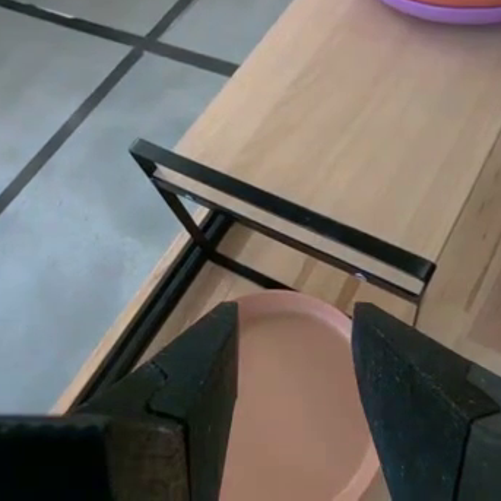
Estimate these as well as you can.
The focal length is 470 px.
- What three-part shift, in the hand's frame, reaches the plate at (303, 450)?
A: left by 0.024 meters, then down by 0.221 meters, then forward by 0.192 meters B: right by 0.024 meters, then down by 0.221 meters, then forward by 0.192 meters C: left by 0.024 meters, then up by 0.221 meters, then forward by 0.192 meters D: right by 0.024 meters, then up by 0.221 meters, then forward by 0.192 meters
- B
